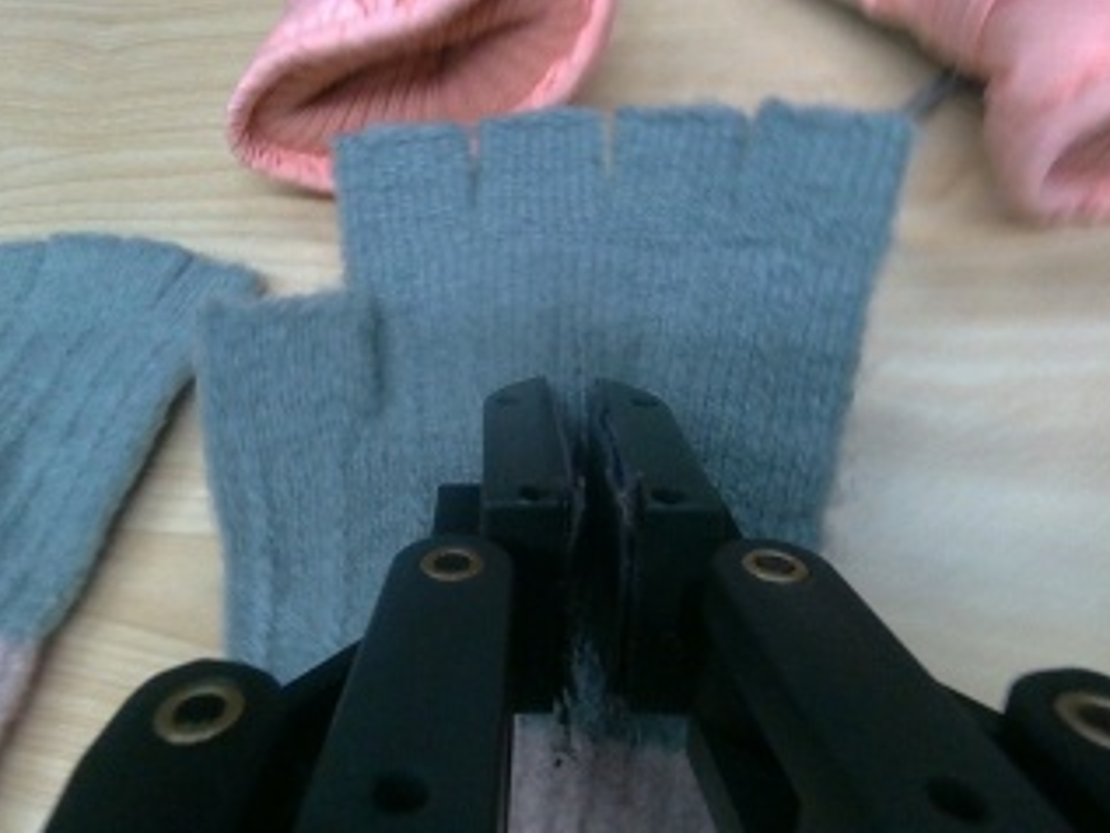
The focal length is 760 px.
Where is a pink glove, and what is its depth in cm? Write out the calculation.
Location: (372, 57)
Opposite edges: (236, 92), (572, 92)
Apparent size = 572 - 236 = 336 px
Actual size ~ 8.2 cm
Depth = focal length * actual size / apparent size = 760 * 8.2 / 336 = 18.5 cm
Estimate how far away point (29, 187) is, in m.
0.241
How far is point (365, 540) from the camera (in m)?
0.132
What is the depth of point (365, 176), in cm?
11.9
